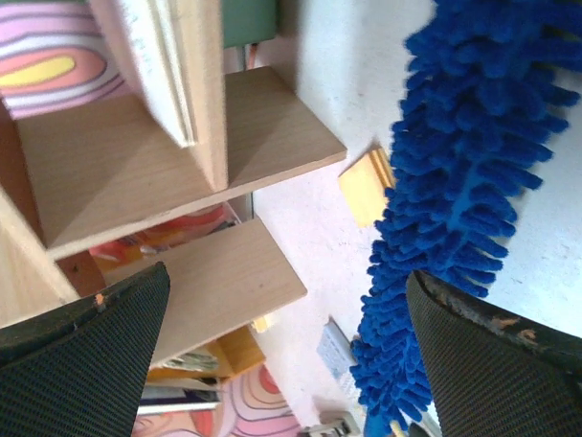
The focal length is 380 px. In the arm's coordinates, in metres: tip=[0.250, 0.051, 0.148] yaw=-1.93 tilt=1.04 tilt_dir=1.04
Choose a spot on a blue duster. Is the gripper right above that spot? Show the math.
Blue duster: at (482, 103)
Spot straight below the gripper: (454, 204)
Gap right in the picture ≈ -0.009 m, ignoring height (the point only appears right of the landing spot because of the viewpoint)
Gap up in the picture ≈ 0.046 m
Picture right, in the arm's axes = (cos(yaw), sin(yaw)) = (cos(-1.93), sin(-1.93)) = (-0.352, -0.936)
Picture up, in the arm's axes = (-sin(yaw), cos(yaw)) = (0.936, -0.352)
Move = gap right × picture right + gap up × picture up = -0.009 × (-0.352, -0.936) + 0.046 × (0.936, -0.352) = (0.046, -0.008) m
Goal = tip + move = (0.250, 0.051) + (0.046, -0.008) = (0.296, 0.043) m
Length of the move = √(0.046² + (-0.008)²) = 0.047 m
Lined up (within 0.02 m)? 0.047 ≥ 0.02, so no
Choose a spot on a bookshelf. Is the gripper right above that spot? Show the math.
Bookshelf: at (106, 177)
Spot straight below the gripper: (454, 204)
Gap right in the picture ≈ -0.186 m
Gap up in the picture ≈ -0.045 m, ignoring height (the point only appears above the landing spot because of the viewpoint)
Picture right, in the arm's axes = (cos(yaw), sin(yaw)) = (cos(-1.93), sin(-1.93)) = (-0.352, -0.936)
Picture up, in the arm's axes = (-sin(yaw), cos(yaw)) = (0.936, -0.352)
Move = gap right × picture right + gap up × picture up = -0.186 × (-0.352, -0.936) + (-0.045) × (0.936, -0.352) = (0.023, 0.190) m
Goal = tip + move = (0.250, 0.051) + (0.023, 0.190) = (0.273, 0.241) m
Length of the move = √(0.023² + 0.190²) = 0.191 m
Lined up (within 0.02 m)? 0.191 ≥ 0.02, so no
